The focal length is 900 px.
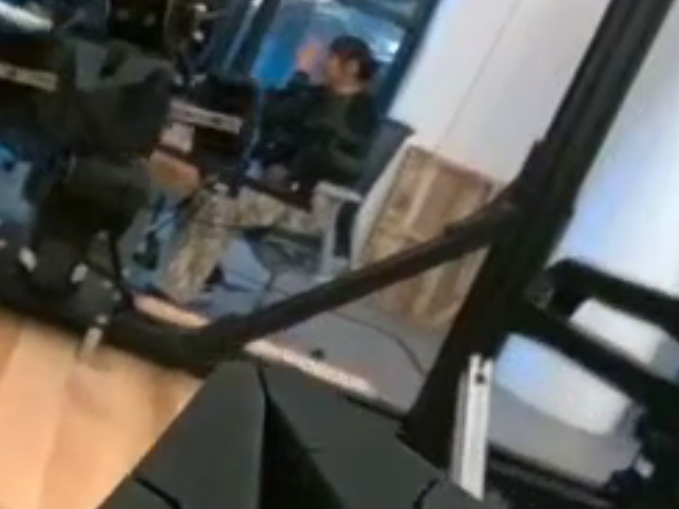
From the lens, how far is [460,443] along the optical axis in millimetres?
728

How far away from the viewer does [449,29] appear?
3465mm

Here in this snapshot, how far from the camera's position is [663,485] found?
837mm

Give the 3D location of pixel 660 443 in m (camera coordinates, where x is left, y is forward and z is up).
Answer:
(-0.271, 0.837, -0.164)

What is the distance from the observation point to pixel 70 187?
2.357ft

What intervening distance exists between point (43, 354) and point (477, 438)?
341mm

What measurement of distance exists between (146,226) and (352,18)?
9.358ft

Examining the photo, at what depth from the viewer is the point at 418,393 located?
2.663ft

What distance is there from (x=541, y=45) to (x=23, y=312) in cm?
307.2

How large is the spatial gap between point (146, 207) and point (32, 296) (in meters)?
0.118

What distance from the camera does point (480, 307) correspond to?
0.765 meters

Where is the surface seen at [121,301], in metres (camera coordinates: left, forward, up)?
(0.178, 0.715, -0.038)

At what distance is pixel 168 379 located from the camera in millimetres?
667

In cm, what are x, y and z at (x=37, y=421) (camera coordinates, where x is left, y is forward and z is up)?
(17.8, 51.1, -9.9)

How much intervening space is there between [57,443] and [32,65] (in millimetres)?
245

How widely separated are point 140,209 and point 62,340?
136 millimetres

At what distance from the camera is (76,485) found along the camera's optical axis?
18.44 inches

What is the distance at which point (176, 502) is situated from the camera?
69mm
